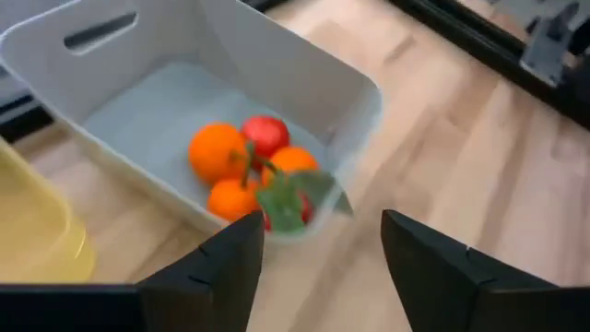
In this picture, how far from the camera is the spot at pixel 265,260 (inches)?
8.1
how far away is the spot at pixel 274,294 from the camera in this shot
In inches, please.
7.7
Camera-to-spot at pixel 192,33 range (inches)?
10.0
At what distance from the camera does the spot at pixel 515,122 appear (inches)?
13.9
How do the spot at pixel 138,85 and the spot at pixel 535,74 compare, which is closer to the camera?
spot at pixel 138,85
